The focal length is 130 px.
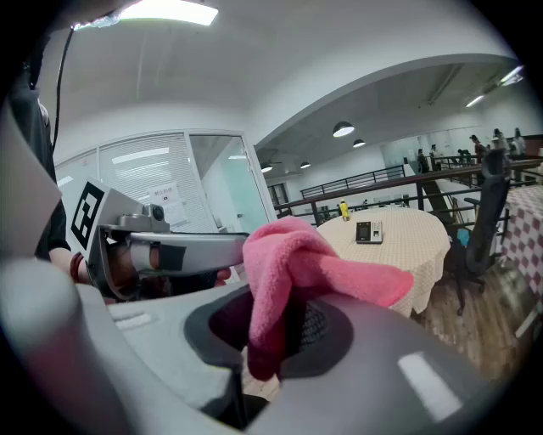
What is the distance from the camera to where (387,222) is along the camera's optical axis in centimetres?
79.5

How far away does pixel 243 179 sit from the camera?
228.2cm

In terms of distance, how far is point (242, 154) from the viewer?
2124 mm

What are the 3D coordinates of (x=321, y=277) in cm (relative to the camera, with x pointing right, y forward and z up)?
(3.4, 8.0, -4.2)

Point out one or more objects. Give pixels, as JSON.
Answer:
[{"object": "round table", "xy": [424, 251]}]

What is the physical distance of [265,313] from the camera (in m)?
0.072

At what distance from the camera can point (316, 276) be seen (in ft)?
0.266

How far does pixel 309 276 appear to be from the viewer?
8.2cm

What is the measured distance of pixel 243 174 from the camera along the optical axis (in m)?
2.255

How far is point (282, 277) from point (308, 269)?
0.019 metres

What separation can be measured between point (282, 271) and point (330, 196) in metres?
1.843

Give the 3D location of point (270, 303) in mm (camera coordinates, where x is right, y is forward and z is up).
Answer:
(-2, 74, -57)

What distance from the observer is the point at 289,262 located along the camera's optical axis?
0.084 metres
